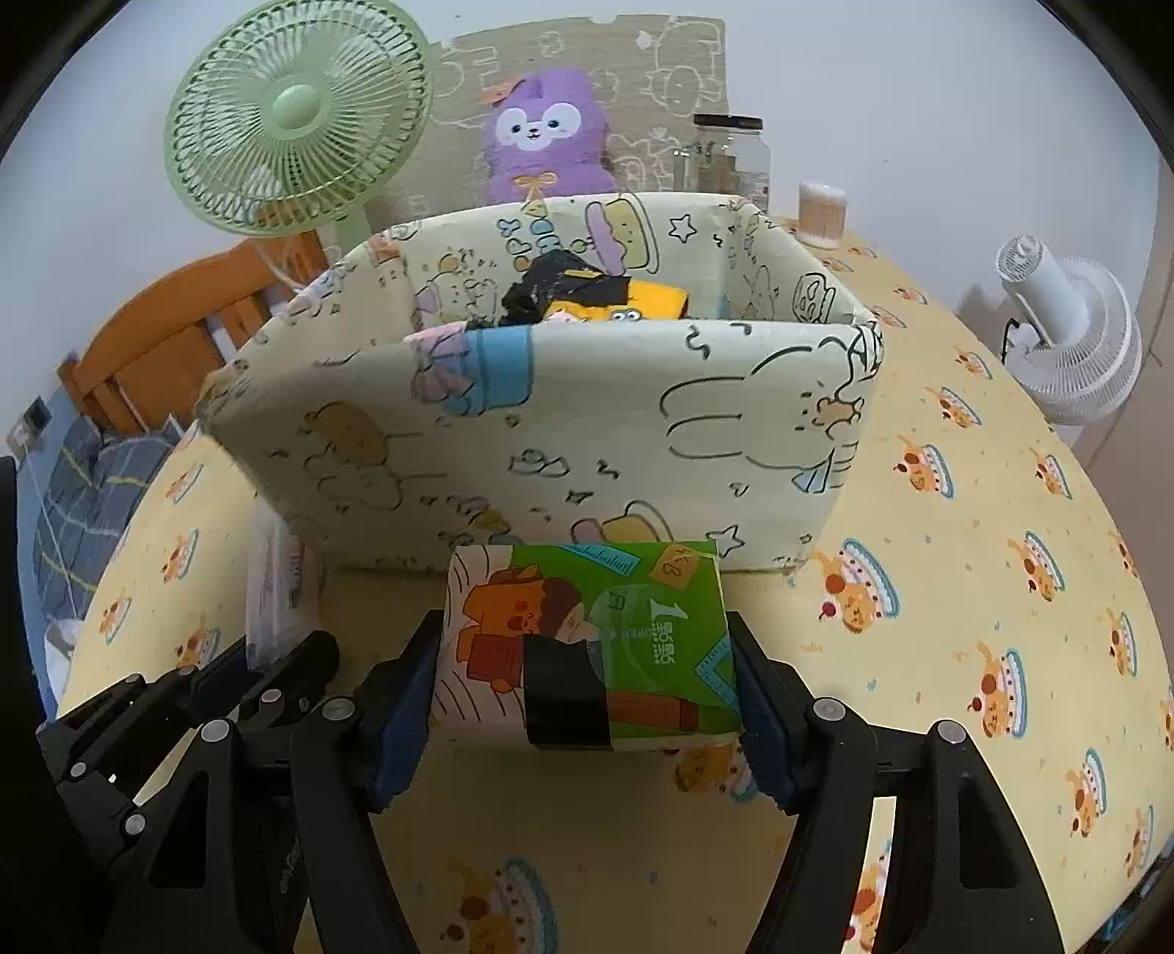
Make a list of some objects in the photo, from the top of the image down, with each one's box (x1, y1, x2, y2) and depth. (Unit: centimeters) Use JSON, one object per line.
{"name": "purple plush toy", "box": [484, 69, 616, 204], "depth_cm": 34.1}
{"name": "glass jar", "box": [674, 114, 770, 211], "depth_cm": 32.9}
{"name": "white fabric storage box", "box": [198, 193, 883, 571], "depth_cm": 10.0}
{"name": "yellow and black package", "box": [500, 250, 688, 325], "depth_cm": 18.3}

